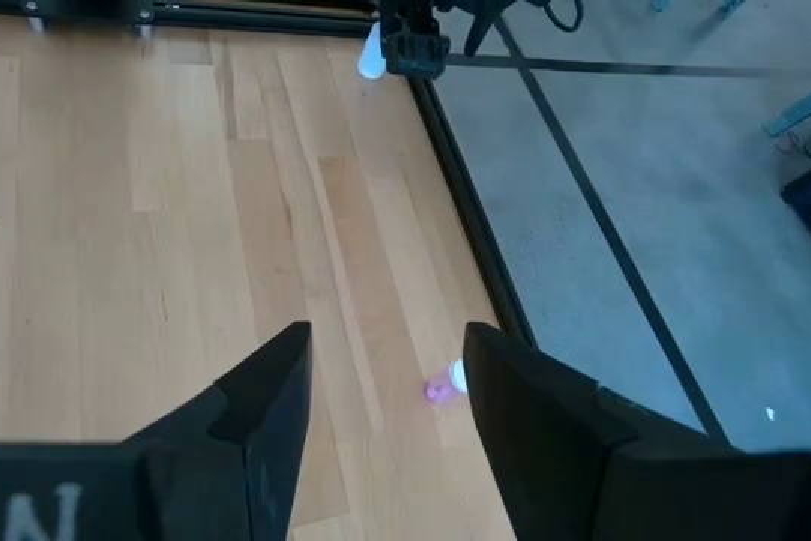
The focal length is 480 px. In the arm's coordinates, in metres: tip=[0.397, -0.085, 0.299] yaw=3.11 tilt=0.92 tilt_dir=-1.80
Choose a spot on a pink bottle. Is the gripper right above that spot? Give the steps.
Pink bottle: at (437, 392)
Going straight down, the gripper lands at: (248, 489)
Error right in the image ≈ 0.159 m
Error up in the image ≈ 0.082 m
Image right, in the arm's axes = (cos(yaw), sin(yaw)) = (cos(3.11), sin(3.11)) = (-1.000, 0.032)
Image up, in the arm's axes = (-sin(yaw), cos(yaw)) = (-0.032, -1.000)
Move = error right · image right + error up · image up = 0.159 · (-1.000, 0.032) + 0.082 · (-0.032, -1.000) = (-0.162, -0.077) m
New position = tip + move = (0.397, -0.085) + (-0.162, -0.077) = (0.235, -0.162) m
Length of the move = √((-0.162)² + (-0.077)²) = 0.179 m
Lined up (within 0.02 m)? 0.179 ≥ 0.02, so no
